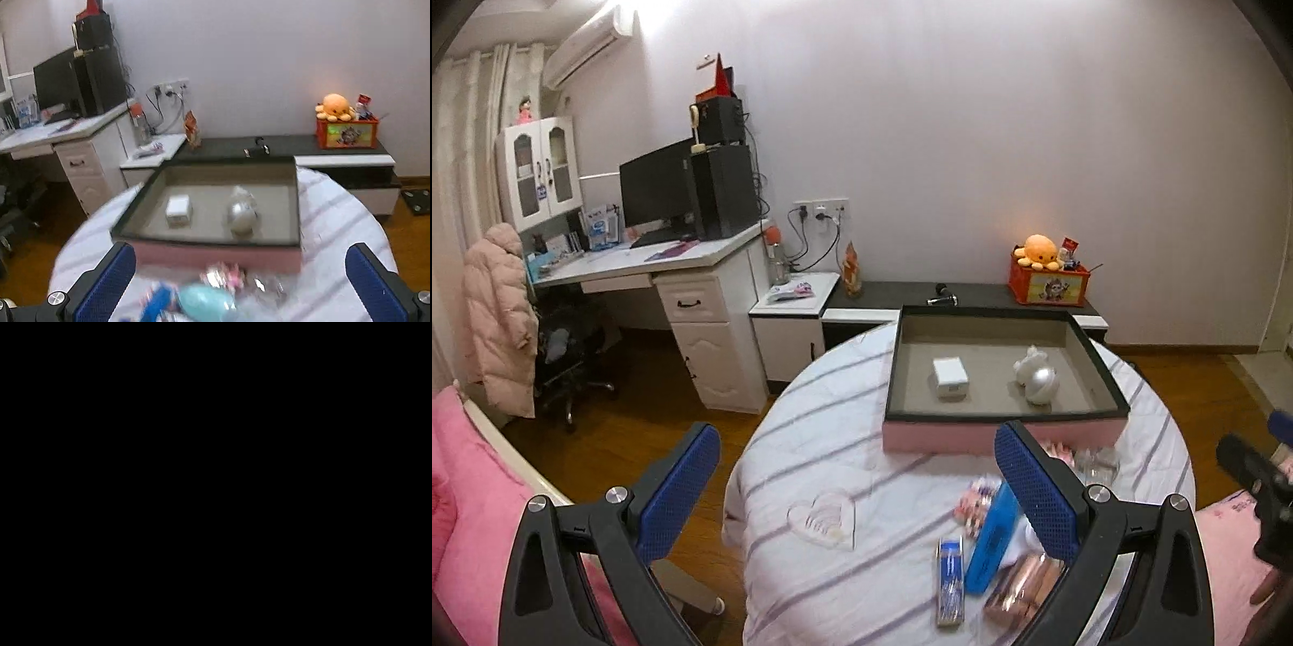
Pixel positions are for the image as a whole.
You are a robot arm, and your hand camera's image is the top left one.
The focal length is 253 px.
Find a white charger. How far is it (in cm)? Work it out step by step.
Position in the image: (179, 210)
Endpoints: (165, 210), (192, 210)
Apparent span = 192 - 165 = 27 px
Real span ~ 4.8 cm
Distance = focal length * real span / apparent span = 253 * 4.8 / 27 = 45.0 cm
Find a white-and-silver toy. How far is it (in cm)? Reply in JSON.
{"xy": [241, 212], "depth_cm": 36.7}
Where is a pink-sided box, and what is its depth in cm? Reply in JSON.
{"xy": [219, 255], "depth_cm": 31.6}
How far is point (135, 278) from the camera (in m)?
0.325
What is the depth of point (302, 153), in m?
1.269
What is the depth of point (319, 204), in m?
0.427
